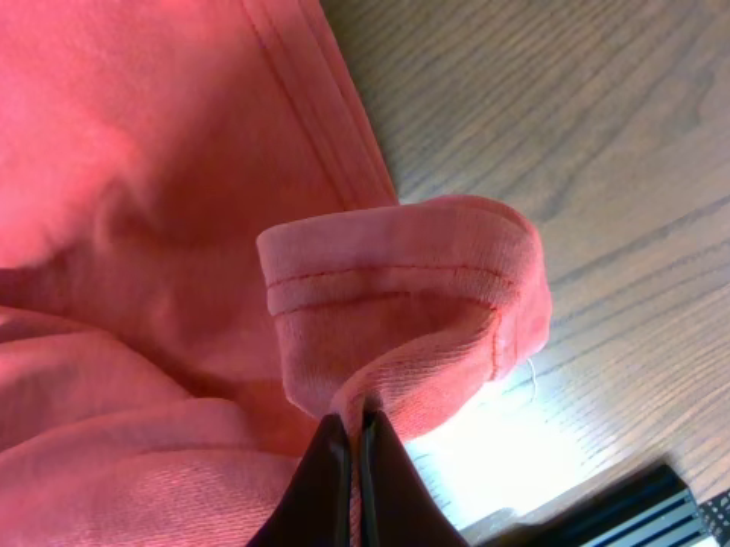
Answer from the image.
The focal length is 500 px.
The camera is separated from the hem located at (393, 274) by 13 centimeters.
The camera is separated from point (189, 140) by 20 centimeters.
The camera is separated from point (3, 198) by 19 centimeters.
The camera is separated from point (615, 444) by 31 centimeters.
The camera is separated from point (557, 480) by 32 centimeters.
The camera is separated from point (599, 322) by 27 centimeters.
